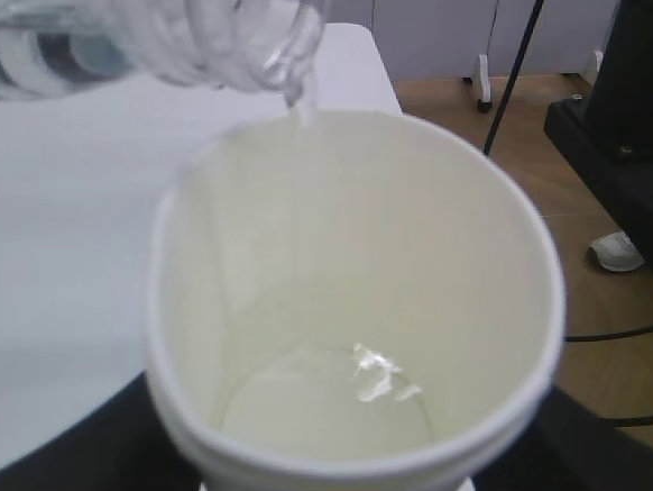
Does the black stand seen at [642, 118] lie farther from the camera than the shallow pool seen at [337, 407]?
yep
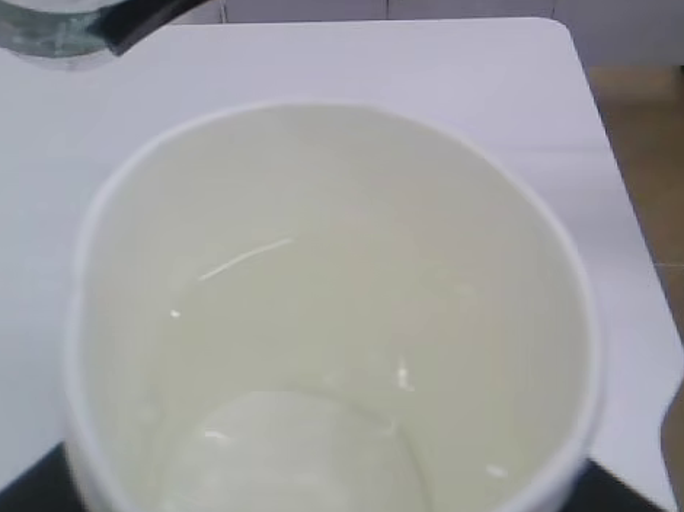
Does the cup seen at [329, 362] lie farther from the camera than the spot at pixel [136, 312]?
yep
